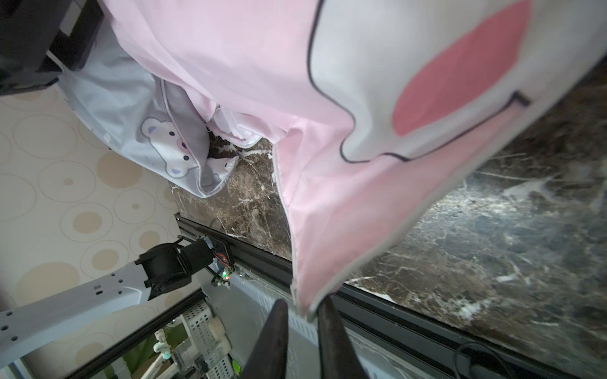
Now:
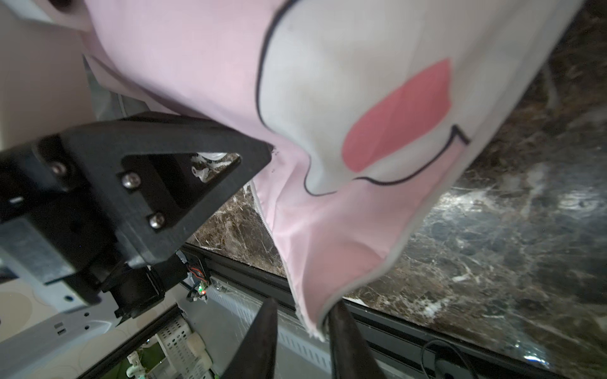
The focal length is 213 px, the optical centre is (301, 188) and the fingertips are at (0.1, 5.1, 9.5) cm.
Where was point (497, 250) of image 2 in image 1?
[555, 248]
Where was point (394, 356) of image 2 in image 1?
[422, 358]
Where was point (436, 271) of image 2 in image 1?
[477, 269]
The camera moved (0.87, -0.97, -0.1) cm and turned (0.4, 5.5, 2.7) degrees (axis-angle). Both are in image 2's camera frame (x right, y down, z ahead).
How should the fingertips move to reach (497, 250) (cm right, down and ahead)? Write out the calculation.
Same point in image 1: (555, 248)
Lens distortion: small
Without the rotation = (555, 248) rotated by (-0.4, -5.5, -2.7) degrees = (513, 233)
Shift in y = 233 - 250 = -17 px
Pixels from centre = 233 - 188 = 45 px
Depth = (focal length * move down - pixels from centre * move ahead) / shift = (213 * (-0.97) - 45 * (-0.1)) / (-17) = (-206.61 - (-4.5)) / (-17) = -202.11 / (-17) = 11.9 cm
Right of the camera ~ 11.0 cm
Down from the camera ~ 3.2 cm
Offset = (right, down, depth) - fingertips = (11.0, 3.2, 11.9) - (0.1, 5.1, 9.5) = (10.9, -1.9, 2.4) cm
Between the fingers? no
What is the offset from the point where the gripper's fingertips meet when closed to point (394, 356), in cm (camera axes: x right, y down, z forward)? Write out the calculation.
Same point in image 1: (422, 358)
Lens distortion: small
Without the rotation = (422, 358) rotated by (-0.4, -5.5, -2.7) degrees = (404, 347)
Shift in x = 404 - 394 = 10 px
Pixels from centre = 404 - 301 = 103 px
Depth = (focal length * move right - pixels from centre * move ahead) / shift = (213 * 0.87 - 103 * (-0.1)) / 10 = (185.31 - (-10.3)) / 10 = 195.61 / 10 = 19.6 cm
Right of the camera ~ 8.5 cm
Down from the camera ~ 14.5 cm
Offset = (right, down, depth) - fingertips = (8.5, 14.5, 19.6) - (0.1, 5.1, 9.5) = (8.4, 9.4, 10.1) cm
Between the fingers? no
